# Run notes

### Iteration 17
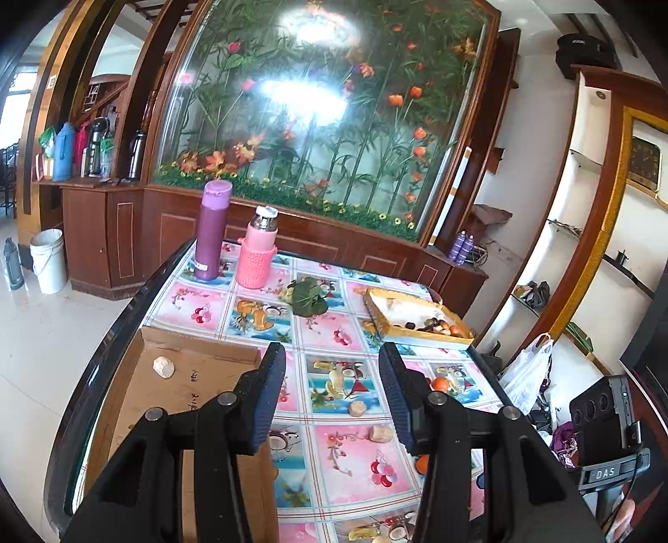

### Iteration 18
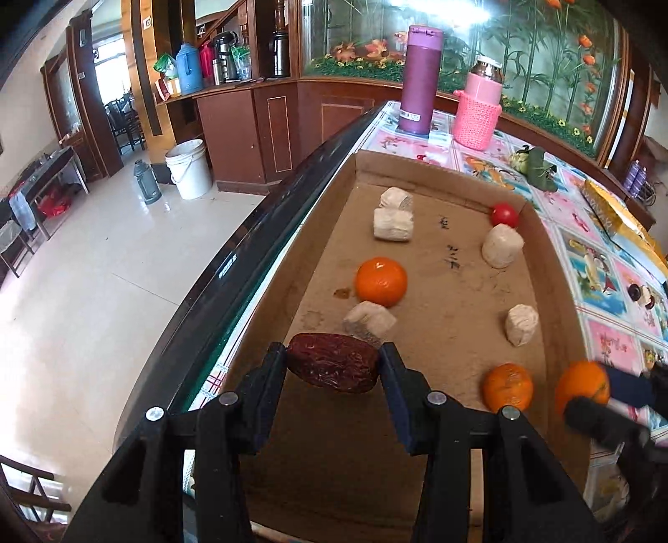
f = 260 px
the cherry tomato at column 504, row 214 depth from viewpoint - 215 millimeters
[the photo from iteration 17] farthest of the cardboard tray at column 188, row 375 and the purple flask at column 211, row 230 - the purple flask
